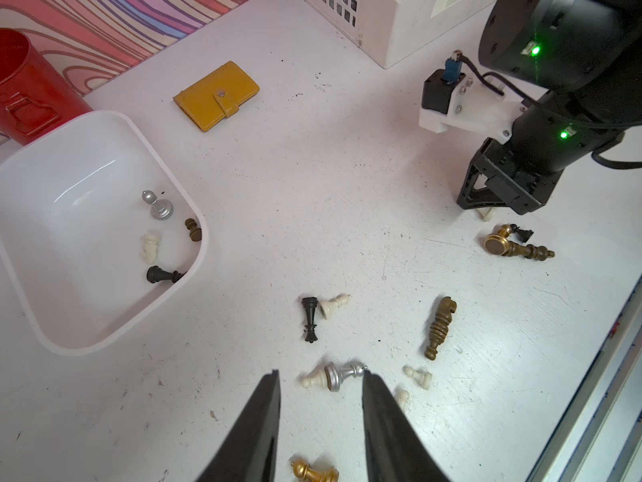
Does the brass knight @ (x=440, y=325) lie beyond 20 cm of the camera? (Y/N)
Y
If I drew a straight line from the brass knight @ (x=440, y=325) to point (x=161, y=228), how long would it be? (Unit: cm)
I get 33.4 cm.
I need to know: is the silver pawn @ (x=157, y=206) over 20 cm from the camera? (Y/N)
Y
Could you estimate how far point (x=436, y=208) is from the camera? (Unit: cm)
It's roughly 33.9 cm from the lens.
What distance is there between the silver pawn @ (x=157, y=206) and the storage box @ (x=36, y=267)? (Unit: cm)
Looks like 12.3 cm.
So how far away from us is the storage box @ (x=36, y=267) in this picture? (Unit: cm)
26.9 cm from the camera.
